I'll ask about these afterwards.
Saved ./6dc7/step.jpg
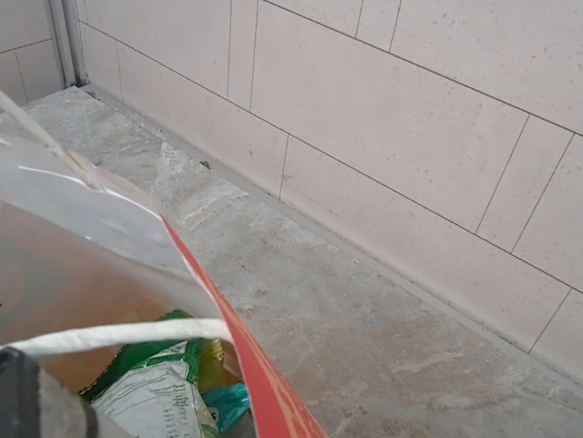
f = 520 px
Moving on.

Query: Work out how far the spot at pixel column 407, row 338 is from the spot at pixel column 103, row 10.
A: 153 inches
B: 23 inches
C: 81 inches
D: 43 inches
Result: B
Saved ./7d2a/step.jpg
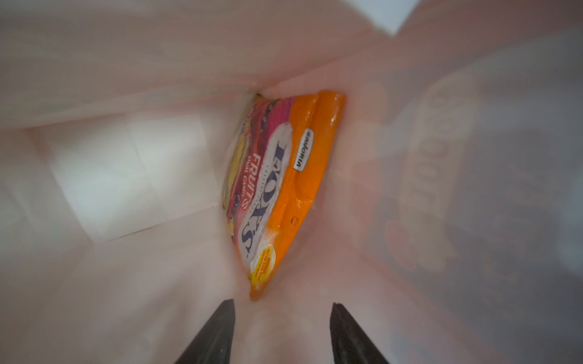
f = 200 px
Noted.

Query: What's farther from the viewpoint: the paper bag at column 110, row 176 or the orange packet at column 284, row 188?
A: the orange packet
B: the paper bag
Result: B
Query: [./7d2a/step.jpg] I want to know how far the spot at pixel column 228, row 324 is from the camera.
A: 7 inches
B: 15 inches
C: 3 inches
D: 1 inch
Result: C
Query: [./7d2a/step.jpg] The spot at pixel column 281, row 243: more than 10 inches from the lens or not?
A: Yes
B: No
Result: B
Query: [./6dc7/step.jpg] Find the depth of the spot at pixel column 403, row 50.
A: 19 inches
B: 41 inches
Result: A
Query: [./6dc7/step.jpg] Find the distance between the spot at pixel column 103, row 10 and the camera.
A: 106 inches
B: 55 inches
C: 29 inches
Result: C
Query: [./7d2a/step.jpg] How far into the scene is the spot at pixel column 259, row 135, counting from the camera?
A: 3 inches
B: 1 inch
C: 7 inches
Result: C
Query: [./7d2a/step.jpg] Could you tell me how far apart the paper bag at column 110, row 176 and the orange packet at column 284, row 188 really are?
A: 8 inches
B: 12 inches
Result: A
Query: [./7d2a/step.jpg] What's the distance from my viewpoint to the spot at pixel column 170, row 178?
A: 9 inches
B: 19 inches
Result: A
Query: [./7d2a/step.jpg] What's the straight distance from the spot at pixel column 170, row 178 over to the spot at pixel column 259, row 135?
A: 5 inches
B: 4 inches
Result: A
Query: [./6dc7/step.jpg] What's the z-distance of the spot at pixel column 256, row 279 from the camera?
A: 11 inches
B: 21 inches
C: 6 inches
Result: B
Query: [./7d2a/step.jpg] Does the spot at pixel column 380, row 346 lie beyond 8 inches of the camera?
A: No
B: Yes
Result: A
